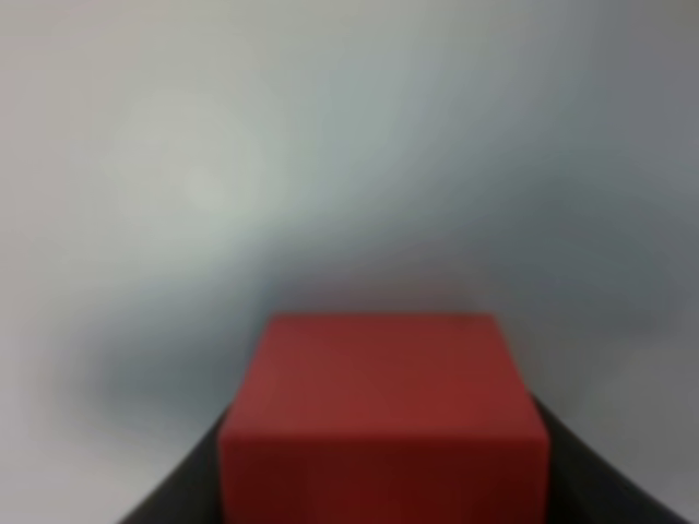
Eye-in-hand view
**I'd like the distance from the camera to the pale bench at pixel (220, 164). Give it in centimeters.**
11.1 cm

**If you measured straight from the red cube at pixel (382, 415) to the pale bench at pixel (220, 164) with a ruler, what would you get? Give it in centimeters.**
5.1 cm

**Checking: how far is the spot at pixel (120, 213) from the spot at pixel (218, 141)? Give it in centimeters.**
2.2 cm

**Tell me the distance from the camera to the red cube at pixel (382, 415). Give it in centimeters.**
9.1 cm

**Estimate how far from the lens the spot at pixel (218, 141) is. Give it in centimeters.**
11.0 cm

